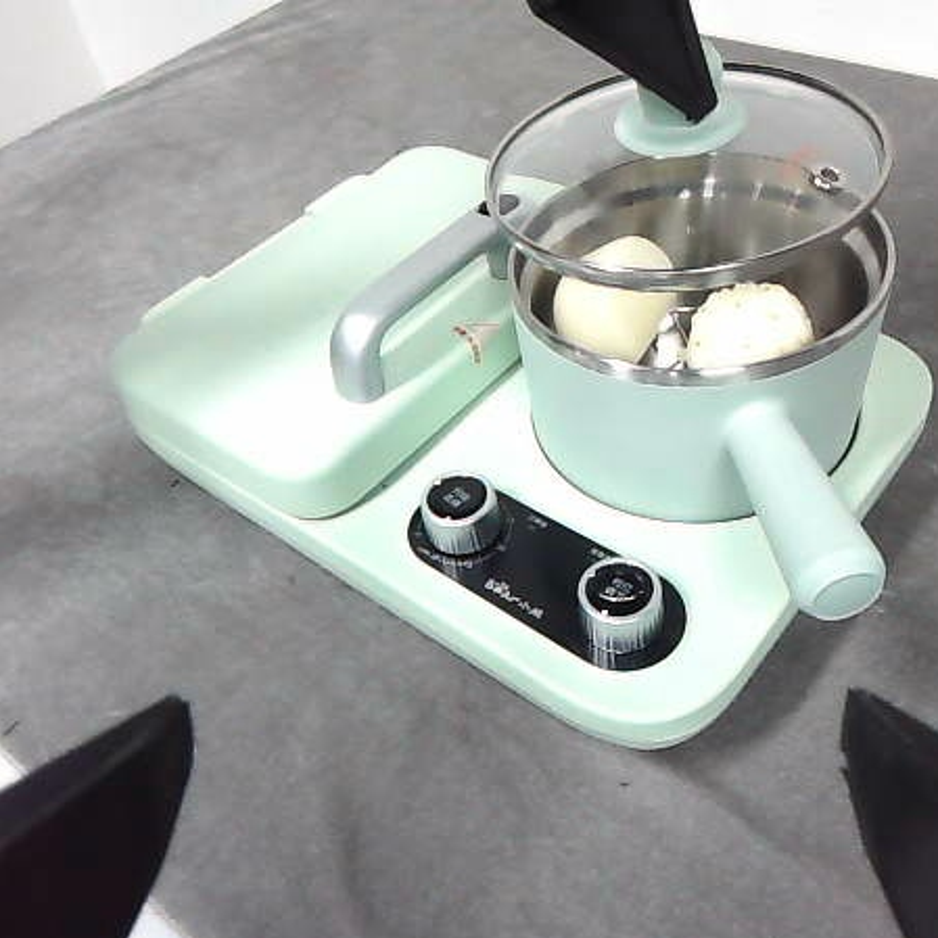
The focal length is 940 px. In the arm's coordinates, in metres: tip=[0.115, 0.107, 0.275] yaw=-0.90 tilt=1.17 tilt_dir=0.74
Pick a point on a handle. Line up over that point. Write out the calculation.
Handle: at (811, 521)
Spot straight below the gripper: below the image
Gap right in the image ≈ 0.080 m
Gap up in the image ≈ 0.154 m
Image right, in the arm's axes = (cos(yaw), sin(yaw)) = (cos(-0.90), sin(-0.90)) = (0.622, -0.783)
Image up, in the arm's axes = (-sin(yaw), cos(yaw)) = (0.783, 0.622)
Move = gap right × image right + gap up × image up = 0.080 × (0.622, -0.783) + 0.154 × (0.783, 0.622) = (0.170, 0.033) m
Goal = tip + move = (0.115, 0.107) + (0.170, 0.033) = (0.285, 0.140) m
Length of the move = √(0.170² + 0.033²) = 0.173 m
Already lined up (within 0.02 m)? 0.173 ≥ 0.02, so no
